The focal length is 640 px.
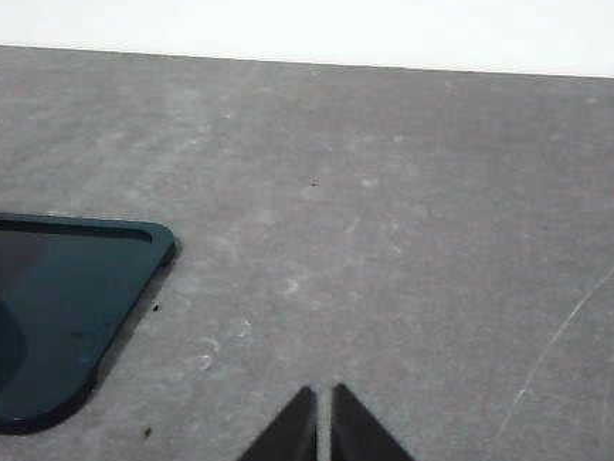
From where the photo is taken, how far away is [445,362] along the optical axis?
30.0cm

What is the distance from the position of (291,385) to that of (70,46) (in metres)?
0.597

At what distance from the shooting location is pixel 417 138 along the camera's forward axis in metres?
0.529

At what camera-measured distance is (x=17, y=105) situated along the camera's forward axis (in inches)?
23.39

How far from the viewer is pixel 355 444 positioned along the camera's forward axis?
0.095 meters

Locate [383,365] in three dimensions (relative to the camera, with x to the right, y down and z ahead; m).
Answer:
(0.036, 0.064, 0.298)

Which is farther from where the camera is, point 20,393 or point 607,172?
point 607,172

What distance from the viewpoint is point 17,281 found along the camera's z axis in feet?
1.161

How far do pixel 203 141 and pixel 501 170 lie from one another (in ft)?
0.773

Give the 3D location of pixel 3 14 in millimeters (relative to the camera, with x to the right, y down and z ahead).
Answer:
(-341, -242, 740)

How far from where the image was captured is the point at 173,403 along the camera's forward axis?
279 mm

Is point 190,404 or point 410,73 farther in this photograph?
point 410,73

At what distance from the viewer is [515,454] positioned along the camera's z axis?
0.830 ft

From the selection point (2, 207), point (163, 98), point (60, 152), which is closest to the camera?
point (2, 207)

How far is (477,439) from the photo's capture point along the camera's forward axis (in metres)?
0.260

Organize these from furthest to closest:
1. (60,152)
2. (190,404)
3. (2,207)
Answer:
(60,152), (2,207), (190,404)

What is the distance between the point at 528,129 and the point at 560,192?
0.115 meters

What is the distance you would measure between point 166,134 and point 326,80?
0.195m

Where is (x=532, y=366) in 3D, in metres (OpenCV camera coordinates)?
(0.106, 0.064, 0.296)

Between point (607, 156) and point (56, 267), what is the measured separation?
40.5 cm

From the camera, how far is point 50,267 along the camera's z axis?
1.196 feet

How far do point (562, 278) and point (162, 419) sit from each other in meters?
0.228

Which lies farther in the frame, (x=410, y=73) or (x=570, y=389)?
(x=410, y=73)
